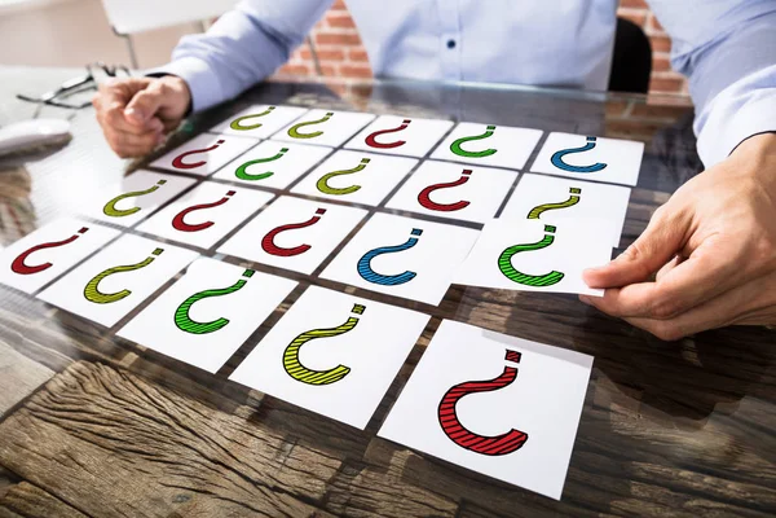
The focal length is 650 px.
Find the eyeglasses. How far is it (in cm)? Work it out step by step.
Location: (78, 87)
Endpoints: (18, 99), (126, 67)
Size in pixels = √((126 − 18)² + (99 − 67)²) = 113 px
Real size ≈ 13.9 cm
Depth = focal length × real size ÷ size in pixels = 650 × 13.9 ÷ 113 = 80.0 cm
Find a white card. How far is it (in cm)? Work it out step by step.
Location: (494, 405)
Endpoints: (404, 387), (577, 424)
Size in pixels = √((577 − 404)² + (424 − 387)²) = 177 px
Real size ≈ 9.2 cm
Depth = focal length × real size ÷ size in pixels = 650 × 9.2 ÷ 177 = 33.8 cm
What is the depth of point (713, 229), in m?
0.360
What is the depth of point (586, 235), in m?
0.412
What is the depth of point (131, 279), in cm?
44.7
